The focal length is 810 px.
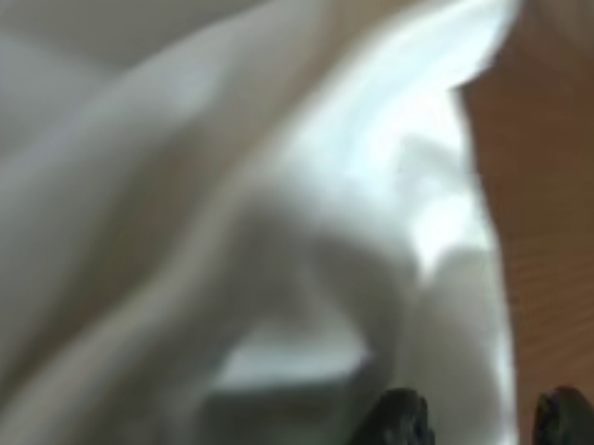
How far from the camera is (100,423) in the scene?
0.11 meters

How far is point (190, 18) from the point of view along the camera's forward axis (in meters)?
0.17

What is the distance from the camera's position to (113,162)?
4.86 inches

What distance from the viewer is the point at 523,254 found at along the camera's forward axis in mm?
316

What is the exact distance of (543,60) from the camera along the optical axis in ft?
1.09

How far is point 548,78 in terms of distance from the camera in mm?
337

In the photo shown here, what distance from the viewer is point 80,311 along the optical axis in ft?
0.40

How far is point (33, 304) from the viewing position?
0.392 feet
